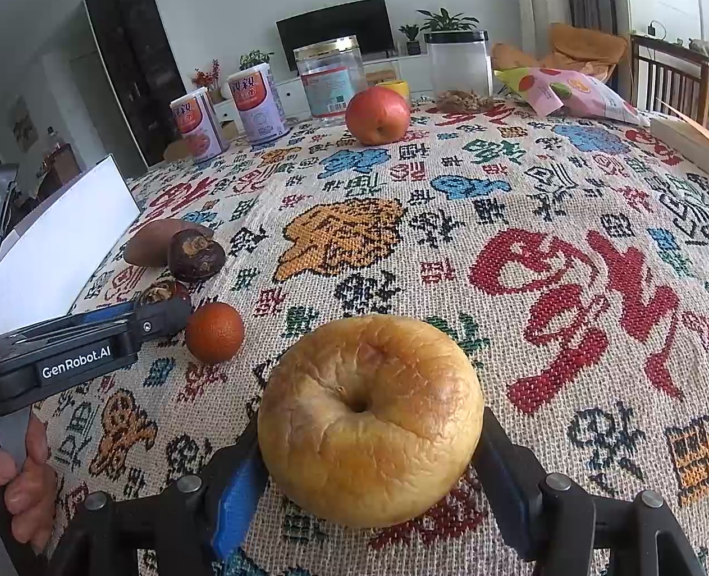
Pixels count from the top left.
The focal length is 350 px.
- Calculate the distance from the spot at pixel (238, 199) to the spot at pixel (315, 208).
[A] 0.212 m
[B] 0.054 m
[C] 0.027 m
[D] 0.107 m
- [D] 0.107 m
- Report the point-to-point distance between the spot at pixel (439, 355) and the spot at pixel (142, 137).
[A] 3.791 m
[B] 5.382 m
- [A] 3.791 m
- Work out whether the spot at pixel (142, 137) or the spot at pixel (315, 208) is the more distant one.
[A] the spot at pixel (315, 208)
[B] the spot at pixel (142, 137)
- [B] the spot at pixel (142, 137)
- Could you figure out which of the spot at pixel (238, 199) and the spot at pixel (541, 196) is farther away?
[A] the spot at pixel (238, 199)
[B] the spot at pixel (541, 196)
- [A] the spot at pixel (238, 199)
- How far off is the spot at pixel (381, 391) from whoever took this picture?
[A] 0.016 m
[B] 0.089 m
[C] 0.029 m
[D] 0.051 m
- [B] 0.089 m
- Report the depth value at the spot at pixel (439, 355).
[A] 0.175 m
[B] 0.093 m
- [B] 0.093 m
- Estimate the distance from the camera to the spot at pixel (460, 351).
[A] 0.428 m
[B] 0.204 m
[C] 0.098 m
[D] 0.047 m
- [C] 0.098 m
